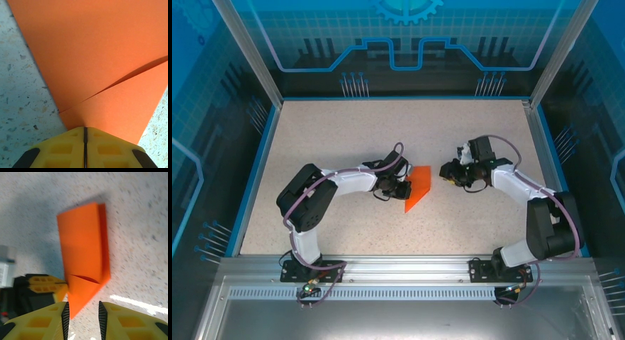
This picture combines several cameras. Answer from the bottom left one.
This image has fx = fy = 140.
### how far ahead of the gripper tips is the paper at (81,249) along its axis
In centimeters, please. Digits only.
11.1

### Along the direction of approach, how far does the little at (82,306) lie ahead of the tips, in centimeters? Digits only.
9.6

